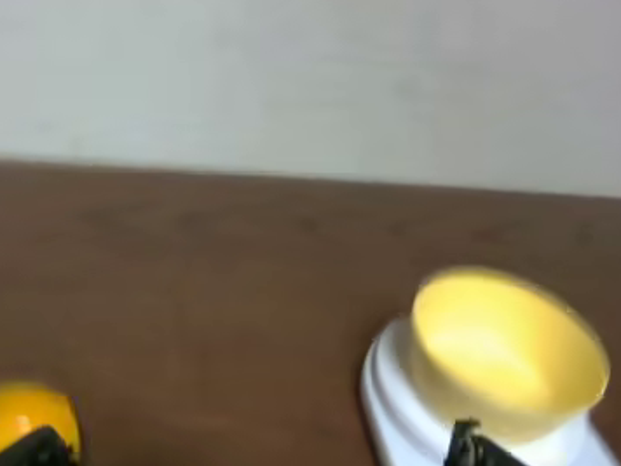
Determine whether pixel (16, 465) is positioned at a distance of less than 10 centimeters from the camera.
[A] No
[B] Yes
[B]
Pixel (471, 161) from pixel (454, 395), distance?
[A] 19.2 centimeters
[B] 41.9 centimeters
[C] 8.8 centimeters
[B]
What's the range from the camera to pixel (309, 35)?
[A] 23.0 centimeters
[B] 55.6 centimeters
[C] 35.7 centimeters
[B]
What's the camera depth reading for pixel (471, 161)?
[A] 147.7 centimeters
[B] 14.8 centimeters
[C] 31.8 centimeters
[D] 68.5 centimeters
[D]
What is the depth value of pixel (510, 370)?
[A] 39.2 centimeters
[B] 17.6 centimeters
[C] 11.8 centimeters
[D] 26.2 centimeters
[A]
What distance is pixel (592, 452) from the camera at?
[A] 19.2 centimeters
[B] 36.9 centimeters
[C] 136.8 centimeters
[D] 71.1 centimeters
[B]
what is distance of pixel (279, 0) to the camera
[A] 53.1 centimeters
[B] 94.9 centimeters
[A]
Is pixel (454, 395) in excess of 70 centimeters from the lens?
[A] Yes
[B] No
[B]
